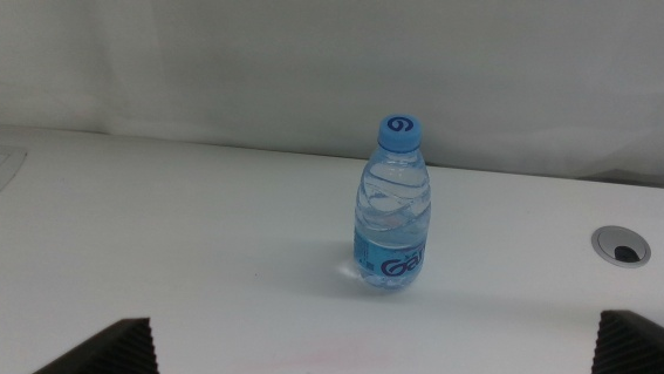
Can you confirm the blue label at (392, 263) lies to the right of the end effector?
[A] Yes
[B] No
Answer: A
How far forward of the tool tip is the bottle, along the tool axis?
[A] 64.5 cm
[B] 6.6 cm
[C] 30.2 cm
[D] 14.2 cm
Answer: C
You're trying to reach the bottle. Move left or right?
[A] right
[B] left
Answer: A
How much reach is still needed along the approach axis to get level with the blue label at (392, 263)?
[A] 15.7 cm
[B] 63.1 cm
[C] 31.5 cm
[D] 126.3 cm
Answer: C
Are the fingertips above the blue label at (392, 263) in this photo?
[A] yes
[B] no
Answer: B
